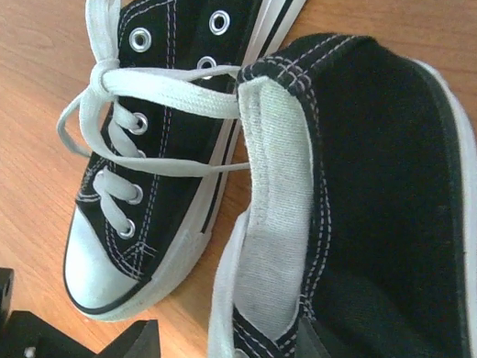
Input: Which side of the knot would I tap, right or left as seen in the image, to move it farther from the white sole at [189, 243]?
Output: right
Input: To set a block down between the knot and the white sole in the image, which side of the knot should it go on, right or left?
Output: right
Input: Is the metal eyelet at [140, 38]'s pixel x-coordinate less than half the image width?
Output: yes
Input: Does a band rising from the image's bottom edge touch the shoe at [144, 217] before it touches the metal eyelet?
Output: yes
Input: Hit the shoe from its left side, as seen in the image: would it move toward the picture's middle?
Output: yes
